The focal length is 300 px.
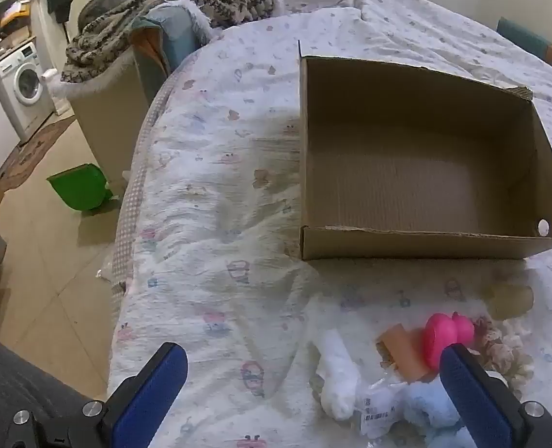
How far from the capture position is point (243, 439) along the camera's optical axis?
17.6 cm

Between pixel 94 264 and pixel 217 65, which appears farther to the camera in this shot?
pixel 94 264

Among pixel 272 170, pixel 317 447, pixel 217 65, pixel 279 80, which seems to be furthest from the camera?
pixel 279 80

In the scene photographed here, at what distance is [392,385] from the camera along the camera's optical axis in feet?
0.592

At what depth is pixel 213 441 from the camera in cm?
17.5

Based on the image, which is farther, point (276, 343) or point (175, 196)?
point (175, 196)

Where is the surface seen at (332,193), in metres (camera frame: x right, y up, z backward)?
(0.061, 0.034, -0.322)

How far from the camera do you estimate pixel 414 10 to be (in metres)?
1.012

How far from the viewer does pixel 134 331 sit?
23.3 centimetres

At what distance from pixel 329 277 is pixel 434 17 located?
1.368m

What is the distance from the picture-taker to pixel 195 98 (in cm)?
43.2

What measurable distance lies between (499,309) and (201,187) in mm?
352

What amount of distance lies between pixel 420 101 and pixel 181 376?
0.349 metres

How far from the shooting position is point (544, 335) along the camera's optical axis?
7.58 inches

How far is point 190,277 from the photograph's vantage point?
0.268 metres

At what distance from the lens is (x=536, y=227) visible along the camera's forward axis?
252mm

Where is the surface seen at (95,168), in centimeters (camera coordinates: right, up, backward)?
(-66.0, 21.5, -93.2)

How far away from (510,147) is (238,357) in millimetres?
410

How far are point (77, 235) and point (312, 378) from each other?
118.3 centimetres

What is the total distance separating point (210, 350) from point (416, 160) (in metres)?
0.311

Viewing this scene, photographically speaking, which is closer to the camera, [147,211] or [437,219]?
[437,219]

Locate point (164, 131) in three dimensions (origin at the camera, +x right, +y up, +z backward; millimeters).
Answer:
(-162, 135, -393)

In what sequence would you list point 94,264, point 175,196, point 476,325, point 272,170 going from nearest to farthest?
point 476,325
point 175,196
point 272,170
point 94,264
